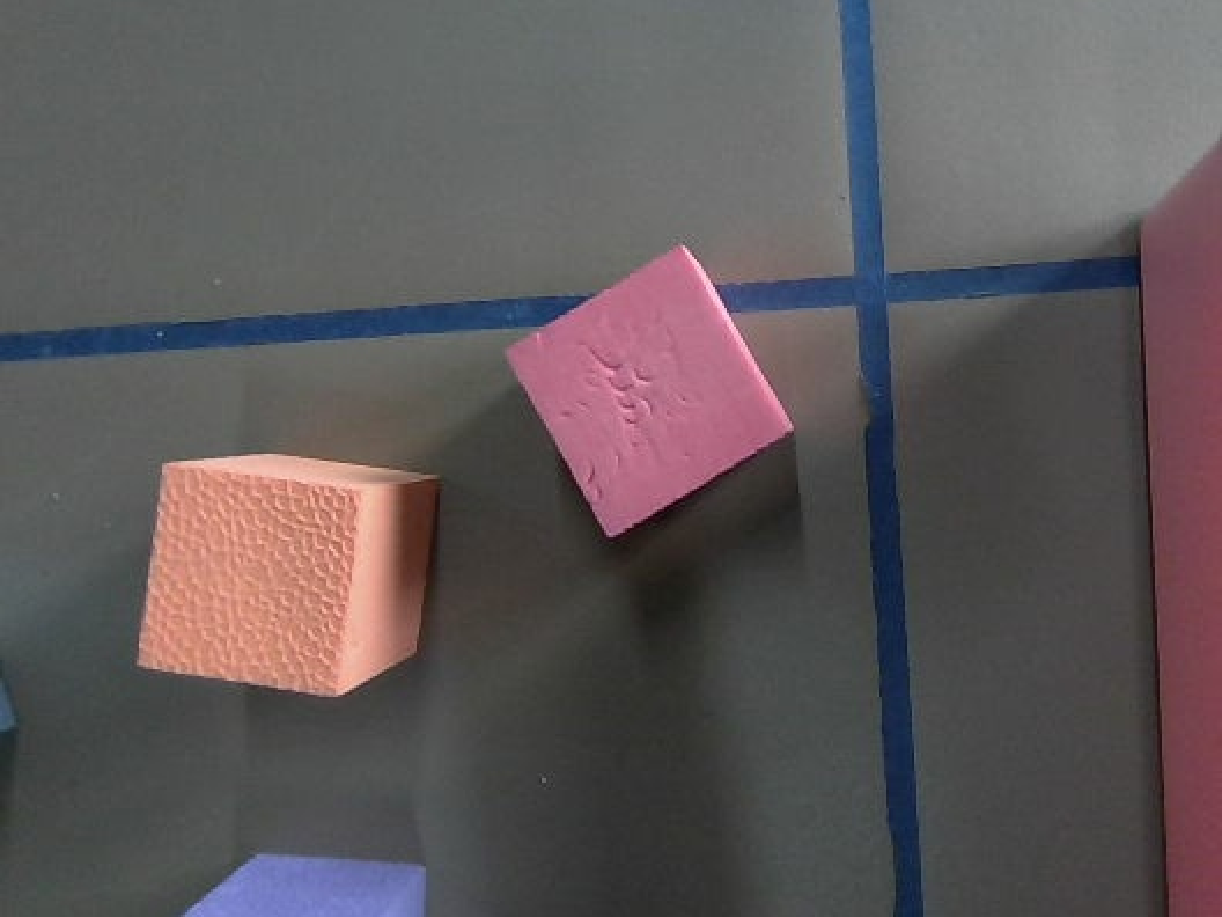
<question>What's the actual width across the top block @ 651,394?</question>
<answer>6.0 centimetres</answer>
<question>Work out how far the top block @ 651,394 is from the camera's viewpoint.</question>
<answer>30.1 centimetres</answer>
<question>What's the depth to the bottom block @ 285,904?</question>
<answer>33.3 centimetres</answer>
